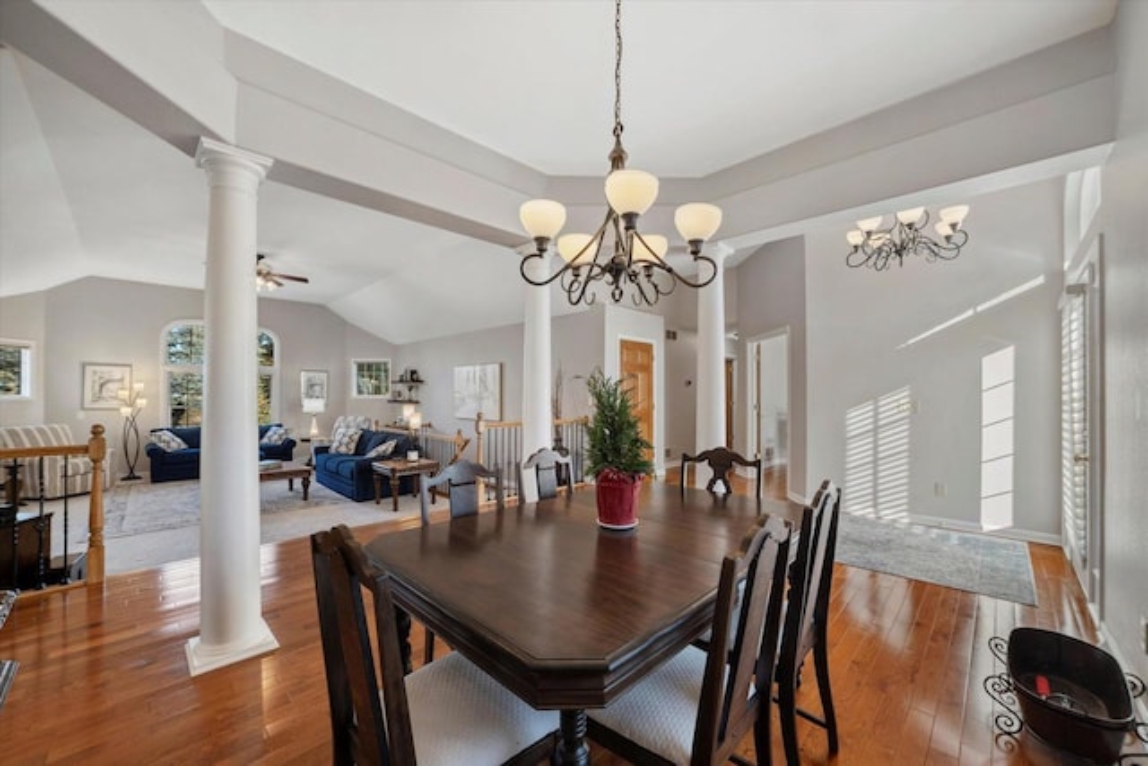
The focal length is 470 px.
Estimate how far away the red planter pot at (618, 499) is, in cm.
184.4
